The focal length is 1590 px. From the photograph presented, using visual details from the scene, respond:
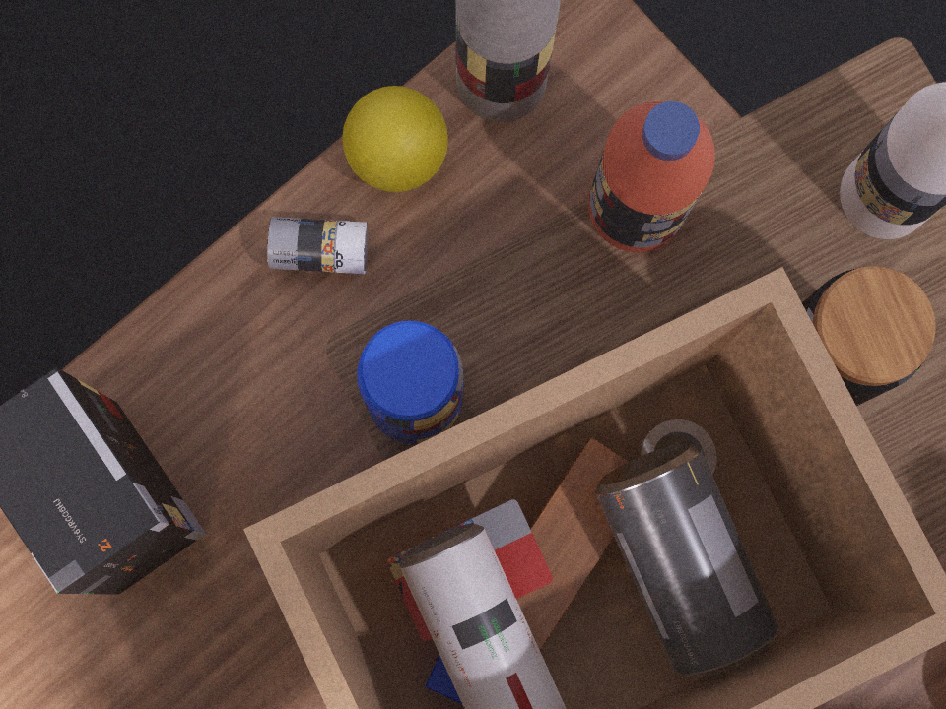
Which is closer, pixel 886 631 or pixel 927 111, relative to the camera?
pixel 886 631

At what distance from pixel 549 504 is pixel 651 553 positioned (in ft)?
0.266

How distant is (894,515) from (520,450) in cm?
25.4

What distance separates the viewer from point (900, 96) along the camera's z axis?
1.046m

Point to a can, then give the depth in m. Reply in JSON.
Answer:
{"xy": [687, 560], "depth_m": 0.888}

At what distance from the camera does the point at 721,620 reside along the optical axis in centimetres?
89.0

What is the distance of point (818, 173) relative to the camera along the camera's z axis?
1.038 m

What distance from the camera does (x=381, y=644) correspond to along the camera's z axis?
0.986 metres

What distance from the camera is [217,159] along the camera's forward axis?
79.27 inches

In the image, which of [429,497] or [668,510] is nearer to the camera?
[668,510]

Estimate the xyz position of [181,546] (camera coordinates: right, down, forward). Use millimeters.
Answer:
(-179, 118, 976)

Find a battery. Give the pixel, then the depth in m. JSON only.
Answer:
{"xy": [317, 245], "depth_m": 0.994}

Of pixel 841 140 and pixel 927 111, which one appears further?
pixel 841 140

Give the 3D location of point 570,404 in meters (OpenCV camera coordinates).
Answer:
(0.050, 0.025, 0.813)

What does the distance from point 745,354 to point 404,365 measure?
0.635 feet

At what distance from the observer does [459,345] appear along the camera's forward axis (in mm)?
1018

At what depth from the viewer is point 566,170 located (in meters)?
1.037

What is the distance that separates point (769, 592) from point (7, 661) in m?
0.476

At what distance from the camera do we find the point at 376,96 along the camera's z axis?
98.4cm
